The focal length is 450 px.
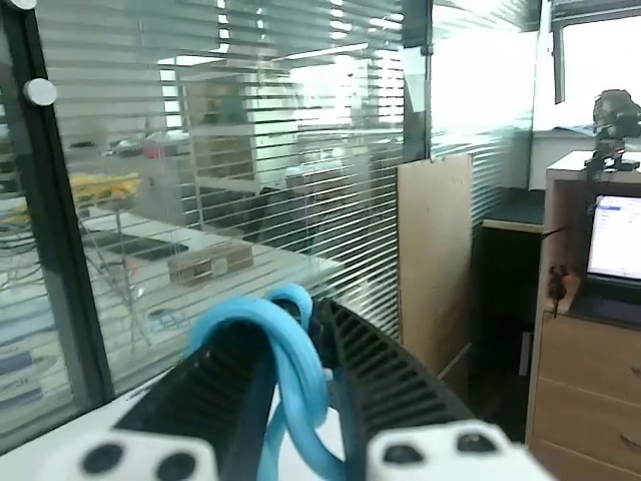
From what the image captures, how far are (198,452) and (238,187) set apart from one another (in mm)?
810

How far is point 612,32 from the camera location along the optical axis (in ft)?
6.304

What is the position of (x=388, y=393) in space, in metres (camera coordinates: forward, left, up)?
(0.091, -0.012, -0.031)

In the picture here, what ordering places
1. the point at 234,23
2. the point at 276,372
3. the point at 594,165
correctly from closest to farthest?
the point at 276,372
the point at 234,23
the point at 594,165

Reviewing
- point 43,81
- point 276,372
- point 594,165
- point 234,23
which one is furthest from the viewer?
point 594,165

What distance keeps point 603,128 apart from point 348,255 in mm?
677

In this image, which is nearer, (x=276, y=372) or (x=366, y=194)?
(x=276, y=372)

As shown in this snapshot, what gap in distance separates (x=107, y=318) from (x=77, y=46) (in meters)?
0.390

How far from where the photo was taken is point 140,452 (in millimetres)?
72

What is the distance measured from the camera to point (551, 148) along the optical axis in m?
2.011

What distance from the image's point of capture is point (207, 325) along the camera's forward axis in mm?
115

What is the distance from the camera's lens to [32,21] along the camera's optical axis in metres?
0.540

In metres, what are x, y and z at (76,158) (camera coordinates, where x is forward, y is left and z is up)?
(0.636, 0.355, 0.115)

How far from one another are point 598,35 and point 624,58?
14.8cm

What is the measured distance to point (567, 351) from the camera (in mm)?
1223

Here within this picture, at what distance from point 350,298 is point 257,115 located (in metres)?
0.522

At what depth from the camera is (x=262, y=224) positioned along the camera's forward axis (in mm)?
916

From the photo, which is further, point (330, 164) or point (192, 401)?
point (330, 164)

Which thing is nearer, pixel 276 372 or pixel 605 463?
pixel 276 372

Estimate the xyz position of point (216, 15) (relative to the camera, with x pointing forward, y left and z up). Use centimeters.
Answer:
(76.6, 19.1, 38.1)

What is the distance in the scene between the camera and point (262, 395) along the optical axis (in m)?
0.105

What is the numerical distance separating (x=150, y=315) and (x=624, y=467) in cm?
126.0

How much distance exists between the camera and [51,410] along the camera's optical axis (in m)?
0.649
